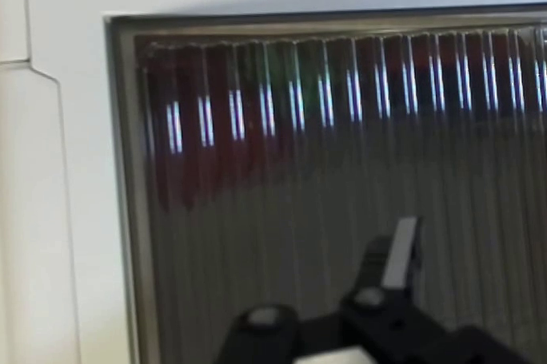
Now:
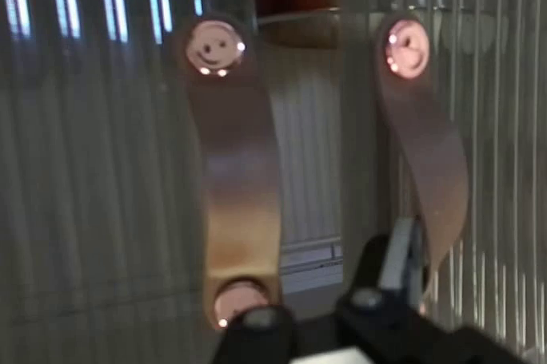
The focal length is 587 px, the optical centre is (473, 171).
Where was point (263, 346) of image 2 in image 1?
on the gripper
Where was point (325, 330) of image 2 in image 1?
on the gripper
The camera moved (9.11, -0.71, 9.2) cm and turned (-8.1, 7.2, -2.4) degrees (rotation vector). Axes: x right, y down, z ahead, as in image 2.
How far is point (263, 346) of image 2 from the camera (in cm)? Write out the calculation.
In image 1: it moves with the camera, so can't triangulate
Depth ≈ 10.0 cm
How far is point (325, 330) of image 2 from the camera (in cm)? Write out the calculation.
In image 1: it moves with the camera, so can't triangulate
Depth ≈ 11.3 cm
